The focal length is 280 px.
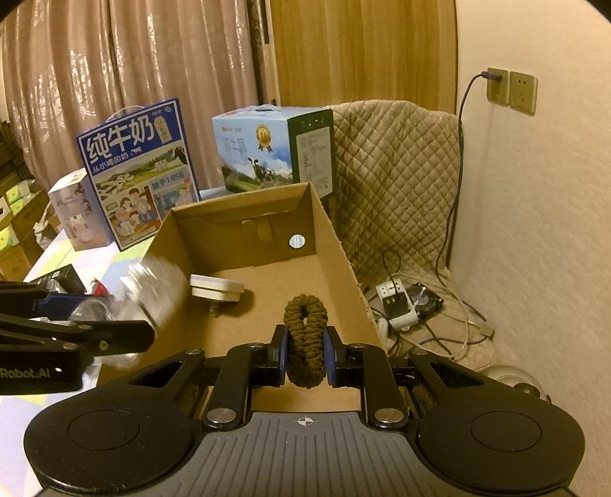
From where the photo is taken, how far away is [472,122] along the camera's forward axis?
60.8 cm

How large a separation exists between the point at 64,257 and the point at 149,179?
1.169 ft

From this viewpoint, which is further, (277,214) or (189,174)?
(189,174)

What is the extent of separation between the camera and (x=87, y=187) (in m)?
0.49

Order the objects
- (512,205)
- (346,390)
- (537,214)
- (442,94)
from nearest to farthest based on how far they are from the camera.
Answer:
1. (346,390)
2. (537,214)
3. (512,205)
4. (442,94)

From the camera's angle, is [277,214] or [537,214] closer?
[277,214]

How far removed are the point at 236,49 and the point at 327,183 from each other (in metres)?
1.10

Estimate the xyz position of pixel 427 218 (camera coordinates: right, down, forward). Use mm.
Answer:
(363, -135, 784)

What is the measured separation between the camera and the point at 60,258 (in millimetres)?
560

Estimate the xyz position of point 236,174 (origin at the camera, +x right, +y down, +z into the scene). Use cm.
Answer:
(-16.5, -21.7, 65.5)

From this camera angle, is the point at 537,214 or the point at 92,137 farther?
the point at 537,214

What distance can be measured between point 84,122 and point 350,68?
159.2 cm

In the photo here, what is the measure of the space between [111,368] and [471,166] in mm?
871

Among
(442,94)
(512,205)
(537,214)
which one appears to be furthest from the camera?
(442,94)

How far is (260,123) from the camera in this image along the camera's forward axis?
1.636ft

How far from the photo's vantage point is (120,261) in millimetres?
524

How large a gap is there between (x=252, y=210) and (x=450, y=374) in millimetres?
366

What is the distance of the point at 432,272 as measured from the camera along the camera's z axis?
85.9cm

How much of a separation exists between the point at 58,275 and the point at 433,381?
567 mm

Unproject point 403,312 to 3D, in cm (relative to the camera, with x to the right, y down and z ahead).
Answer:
(25.5, 12.5, 70.5)

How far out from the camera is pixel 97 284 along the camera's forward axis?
1.315 feet

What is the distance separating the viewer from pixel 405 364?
8.5 centimetres

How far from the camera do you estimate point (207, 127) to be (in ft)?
4.47
